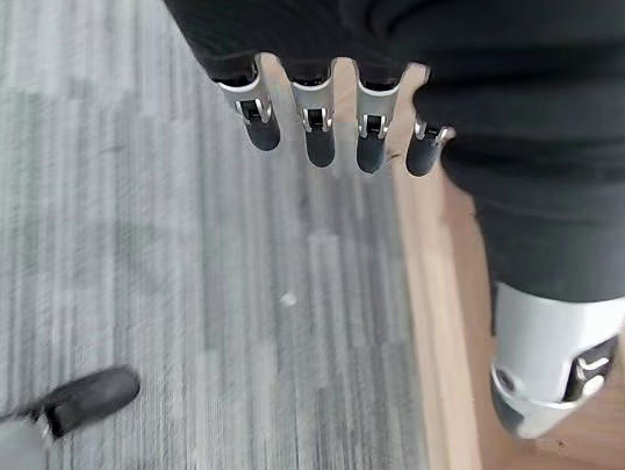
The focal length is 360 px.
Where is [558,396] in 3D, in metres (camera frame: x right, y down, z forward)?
(0.060, 0.040, 0.083)

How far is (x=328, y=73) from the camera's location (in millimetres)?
156

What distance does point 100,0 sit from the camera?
0.663m

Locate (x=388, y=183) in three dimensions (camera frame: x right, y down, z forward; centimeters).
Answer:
(19.1, -12.9, 90.2)

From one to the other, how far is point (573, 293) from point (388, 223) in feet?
2.704

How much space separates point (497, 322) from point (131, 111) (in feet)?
2.245

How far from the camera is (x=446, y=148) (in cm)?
7.7

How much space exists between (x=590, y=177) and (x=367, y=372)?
75.6cm

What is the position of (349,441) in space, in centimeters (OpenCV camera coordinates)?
(7.2, 40.6, 69.2)

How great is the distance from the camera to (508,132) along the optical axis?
2.45 inches

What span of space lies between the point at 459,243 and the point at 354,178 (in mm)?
308

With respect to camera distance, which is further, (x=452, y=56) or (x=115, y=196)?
(x=115, y=196)

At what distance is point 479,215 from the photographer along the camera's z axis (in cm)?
7.6

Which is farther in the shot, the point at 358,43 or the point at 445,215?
the point at 445,215

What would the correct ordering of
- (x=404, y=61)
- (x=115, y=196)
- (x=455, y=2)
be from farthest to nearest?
(x=115, y=196)
(x=404, y=61)
(x=455, y=2)

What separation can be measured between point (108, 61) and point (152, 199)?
0.238 m

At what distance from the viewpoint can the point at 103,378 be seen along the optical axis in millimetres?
518

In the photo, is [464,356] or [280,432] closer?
[280,432]

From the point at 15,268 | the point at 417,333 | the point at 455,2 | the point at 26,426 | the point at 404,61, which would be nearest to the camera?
the point at 455,2

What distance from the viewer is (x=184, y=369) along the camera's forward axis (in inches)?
22.90

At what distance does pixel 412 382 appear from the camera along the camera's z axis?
79.8cm

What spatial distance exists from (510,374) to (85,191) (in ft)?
2.066

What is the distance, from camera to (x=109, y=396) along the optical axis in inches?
20.13
